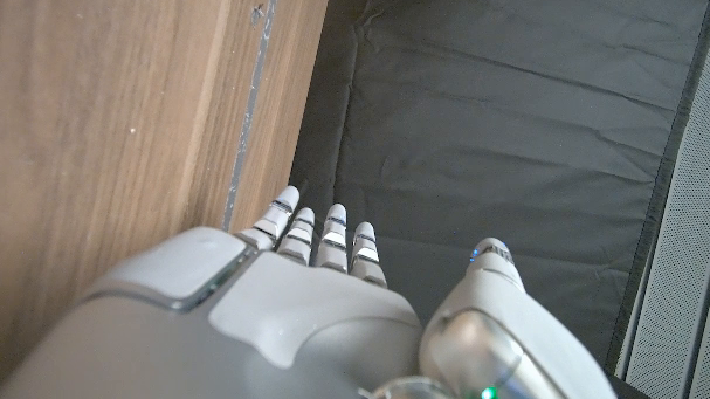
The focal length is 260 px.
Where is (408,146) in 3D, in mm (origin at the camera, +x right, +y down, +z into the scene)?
(115, -102, 551)

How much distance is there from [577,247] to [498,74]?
410 millimetres

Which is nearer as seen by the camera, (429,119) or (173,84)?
(173,84)

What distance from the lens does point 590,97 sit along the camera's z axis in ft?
1.896

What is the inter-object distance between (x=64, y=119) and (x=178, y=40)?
7.3 centimetres

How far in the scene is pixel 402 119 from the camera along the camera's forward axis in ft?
1.805

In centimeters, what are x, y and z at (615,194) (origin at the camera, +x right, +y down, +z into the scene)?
(61.1, -1.0, 59.5)

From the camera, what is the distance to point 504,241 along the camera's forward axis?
22.64 inches

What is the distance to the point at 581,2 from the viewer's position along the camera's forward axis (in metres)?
0.570

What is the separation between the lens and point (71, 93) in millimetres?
100

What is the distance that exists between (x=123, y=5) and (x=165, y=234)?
116mm

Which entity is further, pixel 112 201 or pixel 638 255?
pixel 638 255

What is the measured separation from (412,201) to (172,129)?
46.2cm

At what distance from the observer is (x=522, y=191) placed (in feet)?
1.882

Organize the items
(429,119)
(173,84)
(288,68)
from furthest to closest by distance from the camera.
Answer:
(429,119), (288,68), (173,84)

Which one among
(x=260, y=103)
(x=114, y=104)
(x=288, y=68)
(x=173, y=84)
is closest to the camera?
(x=114, y=104)

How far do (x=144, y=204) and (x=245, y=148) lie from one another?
0.441ft

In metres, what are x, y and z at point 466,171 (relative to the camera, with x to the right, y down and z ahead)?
(0.243, -0.056, 0.561)

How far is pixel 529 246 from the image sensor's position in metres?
0.580

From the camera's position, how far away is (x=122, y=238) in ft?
0.450

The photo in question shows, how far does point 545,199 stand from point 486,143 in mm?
186

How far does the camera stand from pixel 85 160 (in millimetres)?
110

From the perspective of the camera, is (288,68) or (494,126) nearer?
(288,68)
